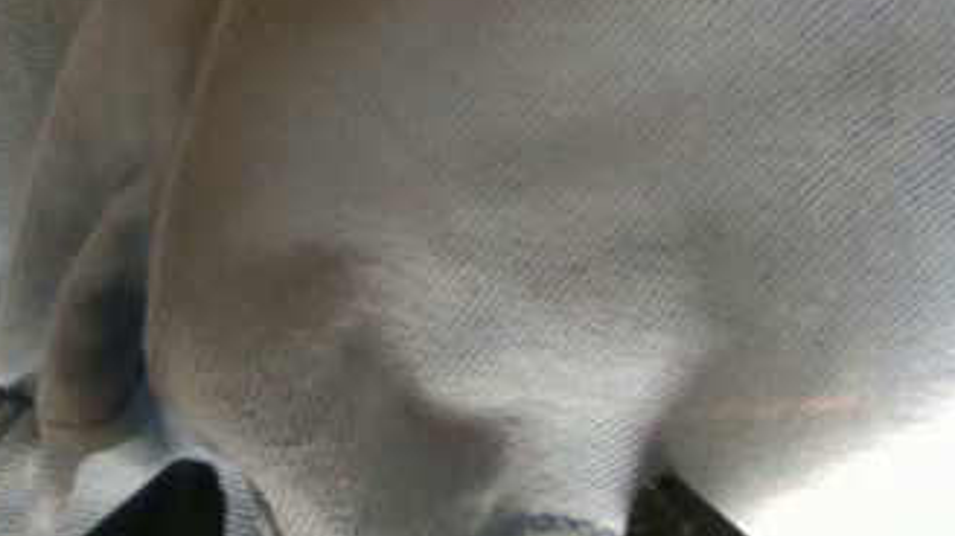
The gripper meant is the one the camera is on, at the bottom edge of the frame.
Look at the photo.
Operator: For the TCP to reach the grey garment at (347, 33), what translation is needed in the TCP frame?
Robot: Left by 0.5 cm, up by 5.0 cm, back by 0.2 cm
